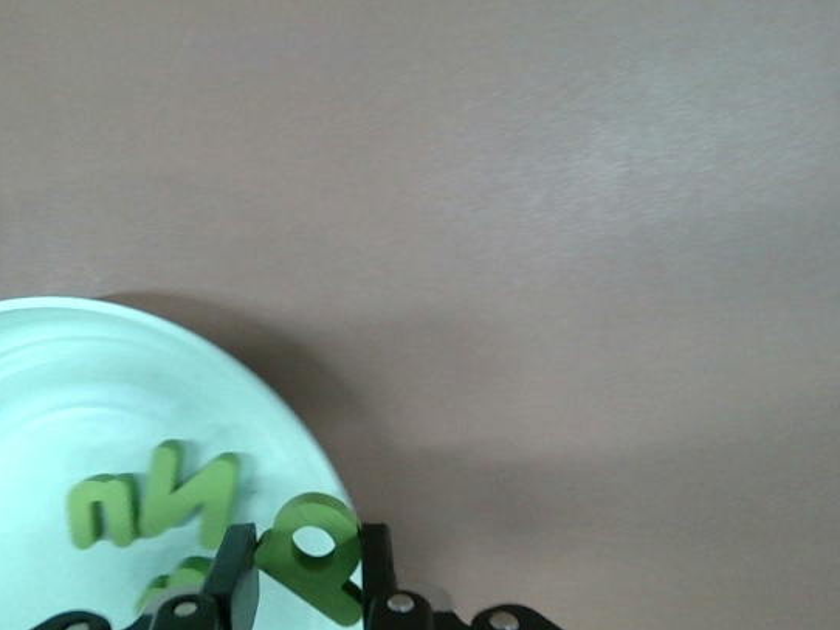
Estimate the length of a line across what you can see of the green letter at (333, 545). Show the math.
Real span ≈ 2.5 cm
Endpoints: (299, 594), (355, 516)
Span in the image = √((355 - 299)² + (594 - 516)²) = 96 px
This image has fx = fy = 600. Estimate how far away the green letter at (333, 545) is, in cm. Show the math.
Distance from the camera = focal length × real span / span in the image = 600 × 2.5 / 96 = 15.6 cm
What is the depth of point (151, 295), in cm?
20.9
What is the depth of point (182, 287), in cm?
20.8
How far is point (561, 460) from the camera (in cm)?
19.9
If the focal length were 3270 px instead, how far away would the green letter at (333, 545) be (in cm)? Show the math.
Distance from the camera = focal length × real span / span in the image = 3270 × 2.5 / 96 = 85.2 cm
